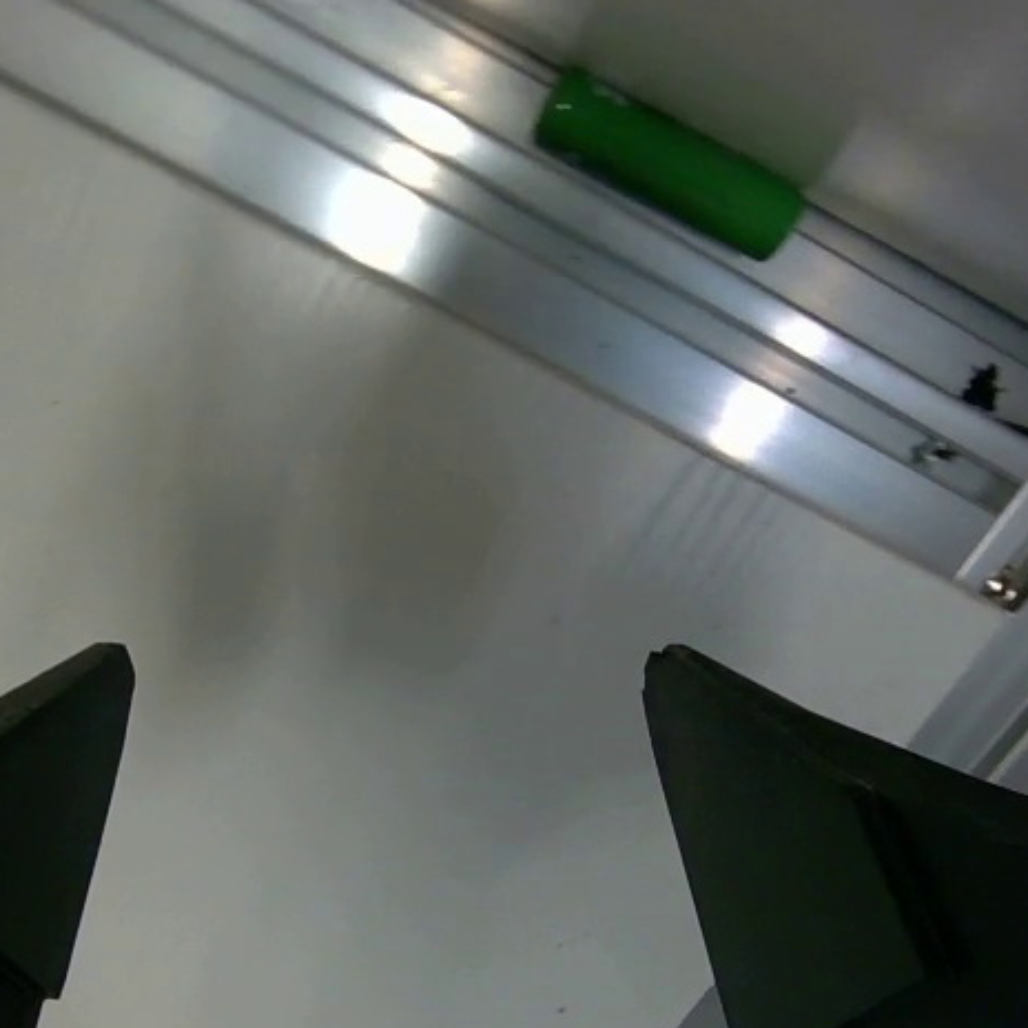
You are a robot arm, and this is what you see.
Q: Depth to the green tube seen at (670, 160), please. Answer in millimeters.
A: I'd say 206 millimeters.
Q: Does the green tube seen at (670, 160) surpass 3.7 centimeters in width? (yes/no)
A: no
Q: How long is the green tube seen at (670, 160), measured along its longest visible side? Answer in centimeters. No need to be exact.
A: It's about 7 centimeters long.
